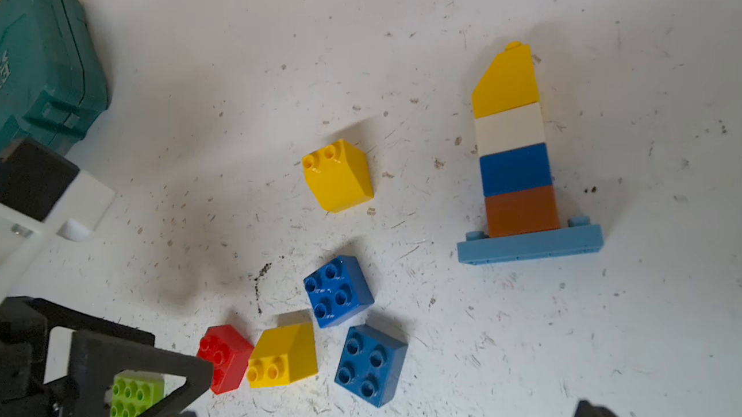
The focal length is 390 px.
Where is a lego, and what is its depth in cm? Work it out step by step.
Position in the image: (337, 172)
Opposite edges: (327, 146), (351, 206)
Size in pixels = sqrt((351 - 327)**2 + (206 - 146)**2) = 65 px
True size ~ 3.9 cm
Depth = focal length * true size / size in pixels = 390 * 3.9 / 65 = 23.4 cm
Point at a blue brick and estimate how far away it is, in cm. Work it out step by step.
Position in the image: (368, 373)
Opposite edges: (341, 357), (399, 374)
Size in pixels = sqrt((399 - 341)**2 + (374 - 357)**2) = 60 px
True size ~ 3.5 cm
Depth = focal length * true size / size in pixels = 390 * 3.5 / 60 = 22.8 cm
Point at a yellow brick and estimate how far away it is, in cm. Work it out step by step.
Position in the image: (284, 356)
Opposite edges: (250, 361), (315, 350)
Size in pixels = sqrt((315 - 250)**2 + (361 - 350)**2) = 66 px
True size ~ 4.1 cm
Depth = focal length * true size / size in pixels = 390 * 4.1 / 66 = 24.2 cm
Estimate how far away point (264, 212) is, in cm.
29.6
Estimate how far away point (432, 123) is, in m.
0.247
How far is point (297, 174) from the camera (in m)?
0.288
